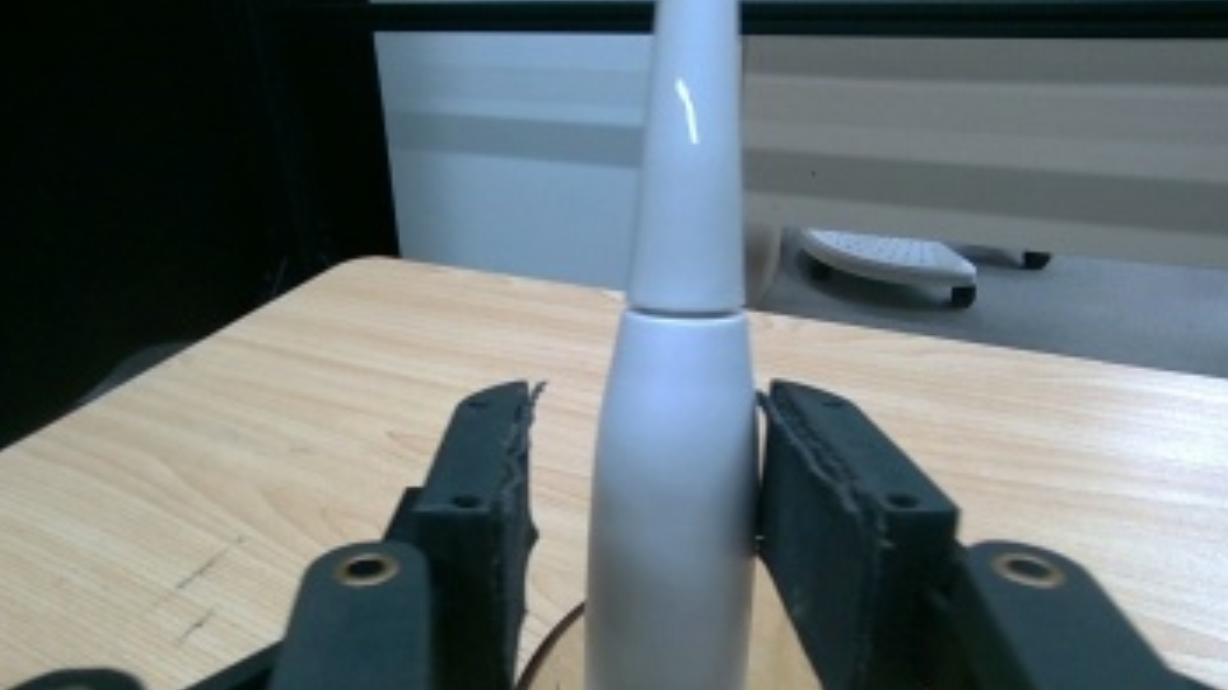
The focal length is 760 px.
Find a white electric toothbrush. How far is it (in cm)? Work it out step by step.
Position in the image: (673, 450)
Opposite edges: (606, 393), (753, 400)
Apparent span = sqrt((753 - 606)**2 + (400 - 393)**2) = 147 px
Physical span ~ 1.8 cm
Distance from the camera = focal length * physical span / apparent span = 760 * 1.8 / 147 = 9.3 cm
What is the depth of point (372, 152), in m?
1.31
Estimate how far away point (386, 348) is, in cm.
41.1
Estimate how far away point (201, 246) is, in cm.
134.1
